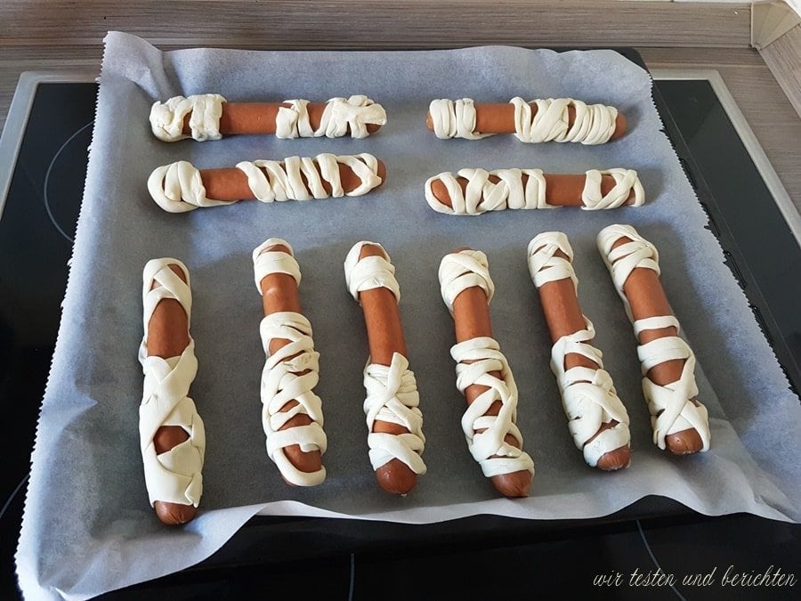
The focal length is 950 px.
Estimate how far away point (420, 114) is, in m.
0.788
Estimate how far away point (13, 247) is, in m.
0.678
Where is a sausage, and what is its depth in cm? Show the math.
Position in the image: (169, 402)
Edge pixels: (164, 261), (174, 523)
Size in the image = sqrt((174 - 164)**2 + (523 - 261)**2) = 262 px
True size ~ 16.5 cm
Distance = focal length * true size / size in the image = 950 * 16.5 / 262 = 59.8 cm
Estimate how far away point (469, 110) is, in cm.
75.4
